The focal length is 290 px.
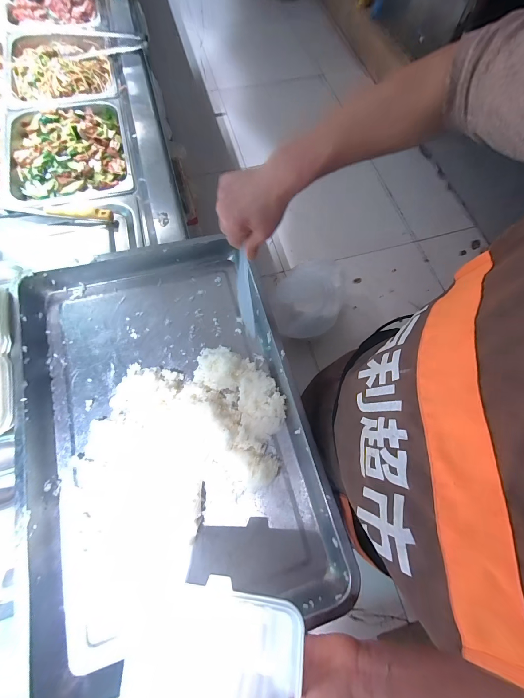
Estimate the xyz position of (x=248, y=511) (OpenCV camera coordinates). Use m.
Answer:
(-0.019, 0.233, 0.428)

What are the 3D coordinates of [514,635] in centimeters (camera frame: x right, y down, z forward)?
(13.8, 15.6, 15.7)

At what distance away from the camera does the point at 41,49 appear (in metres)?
0.870

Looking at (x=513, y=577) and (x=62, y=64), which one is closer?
(x=513, y=577)

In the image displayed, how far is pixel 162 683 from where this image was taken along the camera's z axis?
36.7 cm

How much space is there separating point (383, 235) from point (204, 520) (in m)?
1.830

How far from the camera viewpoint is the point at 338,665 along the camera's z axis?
279mm

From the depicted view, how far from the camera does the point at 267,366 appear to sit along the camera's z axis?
0.481 m

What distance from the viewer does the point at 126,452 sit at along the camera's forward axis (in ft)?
1.451

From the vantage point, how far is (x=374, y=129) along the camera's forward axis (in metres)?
0.294

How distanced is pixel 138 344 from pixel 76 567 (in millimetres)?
319

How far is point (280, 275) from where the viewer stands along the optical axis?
62.54 inches

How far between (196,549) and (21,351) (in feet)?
1.287

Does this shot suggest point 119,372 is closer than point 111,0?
Yes

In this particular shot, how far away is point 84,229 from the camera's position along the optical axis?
644 millimetres

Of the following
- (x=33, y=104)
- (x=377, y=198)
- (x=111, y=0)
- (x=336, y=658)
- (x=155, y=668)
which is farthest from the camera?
(x=377, y=198)

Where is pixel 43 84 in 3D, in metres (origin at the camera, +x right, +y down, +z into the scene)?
(-0.591, -0.721, 0.803)

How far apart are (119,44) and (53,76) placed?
20.5 centimetres

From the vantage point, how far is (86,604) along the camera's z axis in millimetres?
395

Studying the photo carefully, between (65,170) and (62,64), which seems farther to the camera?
(62,64)

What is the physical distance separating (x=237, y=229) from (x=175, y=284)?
234mm

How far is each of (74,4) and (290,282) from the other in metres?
1.196

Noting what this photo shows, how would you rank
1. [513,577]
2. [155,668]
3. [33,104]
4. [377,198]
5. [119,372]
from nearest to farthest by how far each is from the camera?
1. [513,577]
2. [155,668]
3. [119,372]
4. [33,104]
5. [377,198]
